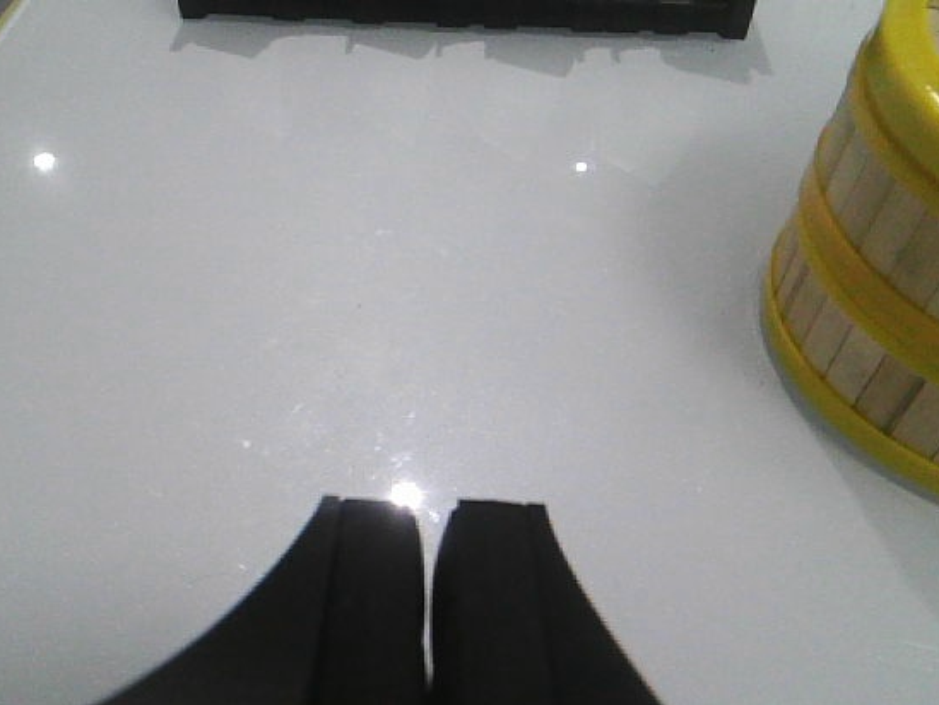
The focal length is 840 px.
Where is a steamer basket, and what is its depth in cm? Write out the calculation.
Pixel: (871, 281)
Edge pixels: (870, 35), (870, 454)
Size in pixels = 454 − 35 = 419 px
True size ≈ 17.0 cm
Distance from the camera = focal length × true size / size in pixels = 840 × 17.0 / 419 = 34.1 cm
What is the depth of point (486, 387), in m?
0.390
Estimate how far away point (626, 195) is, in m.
0.481
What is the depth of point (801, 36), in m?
0.594
